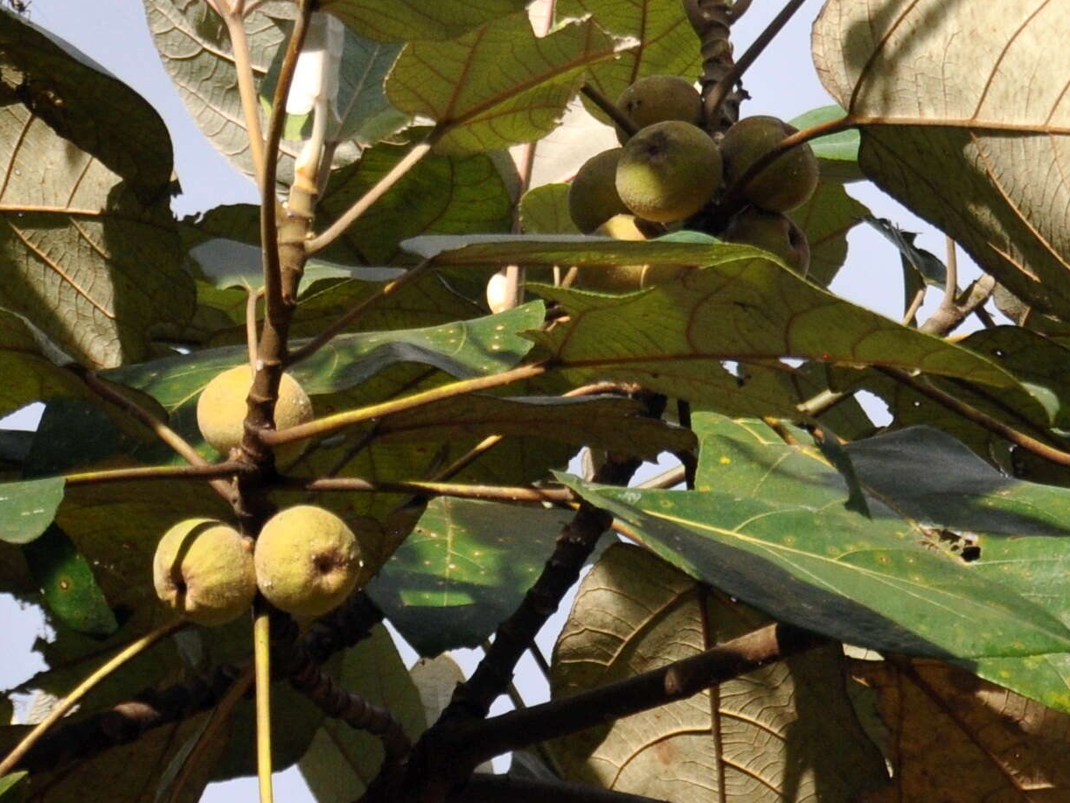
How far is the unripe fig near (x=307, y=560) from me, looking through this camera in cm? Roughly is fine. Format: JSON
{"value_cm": 83}
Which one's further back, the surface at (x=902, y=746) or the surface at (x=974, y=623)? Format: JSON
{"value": "surface at (x=902, y=746)"}
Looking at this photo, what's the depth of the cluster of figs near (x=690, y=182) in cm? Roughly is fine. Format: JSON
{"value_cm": 95}
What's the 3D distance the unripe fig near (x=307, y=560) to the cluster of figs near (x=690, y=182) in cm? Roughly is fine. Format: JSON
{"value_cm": 20}
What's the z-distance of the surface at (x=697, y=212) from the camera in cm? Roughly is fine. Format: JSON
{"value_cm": 98}
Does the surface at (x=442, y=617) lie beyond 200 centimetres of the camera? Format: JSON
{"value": false}
